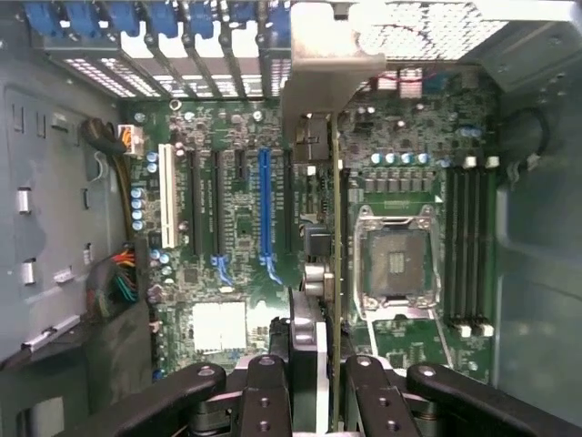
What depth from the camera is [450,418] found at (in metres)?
0.094

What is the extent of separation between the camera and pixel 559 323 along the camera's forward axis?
0.249m

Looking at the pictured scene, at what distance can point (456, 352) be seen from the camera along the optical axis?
328mm

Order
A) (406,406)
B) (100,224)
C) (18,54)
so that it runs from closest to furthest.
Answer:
(406,406) → (18,54) → (100,224)

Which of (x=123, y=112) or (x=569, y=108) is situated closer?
(x=569, y=108)

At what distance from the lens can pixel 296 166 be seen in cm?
30.9

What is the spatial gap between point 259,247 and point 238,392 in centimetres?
21.7

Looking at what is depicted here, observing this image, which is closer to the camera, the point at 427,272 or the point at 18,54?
the point at 18,54

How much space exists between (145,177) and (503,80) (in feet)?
0.950

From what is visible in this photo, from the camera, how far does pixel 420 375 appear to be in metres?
0.099

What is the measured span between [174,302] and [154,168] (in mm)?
117

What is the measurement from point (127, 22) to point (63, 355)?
0.178 meters

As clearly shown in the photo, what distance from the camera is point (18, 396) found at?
0.172 meters

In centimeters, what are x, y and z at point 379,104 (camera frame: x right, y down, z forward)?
(7.8, -10.3, 31.0)

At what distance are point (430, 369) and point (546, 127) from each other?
240mm

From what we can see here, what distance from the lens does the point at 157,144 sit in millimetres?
304

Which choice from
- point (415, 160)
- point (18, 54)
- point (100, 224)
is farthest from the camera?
point (415, 160)

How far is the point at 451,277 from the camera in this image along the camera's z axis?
32.1cm

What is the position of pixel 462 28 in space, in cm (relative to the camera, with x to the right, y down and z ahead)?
(10.4, -11.7, 21.5)

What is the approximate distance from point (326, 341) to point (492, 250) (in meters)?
0.267

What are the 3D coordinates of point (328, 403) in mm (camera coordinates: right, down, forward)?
(12, 58, 115)

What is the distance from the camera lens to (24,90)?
190 millimetres

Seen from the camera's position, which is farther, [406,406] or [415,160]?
[415,160]
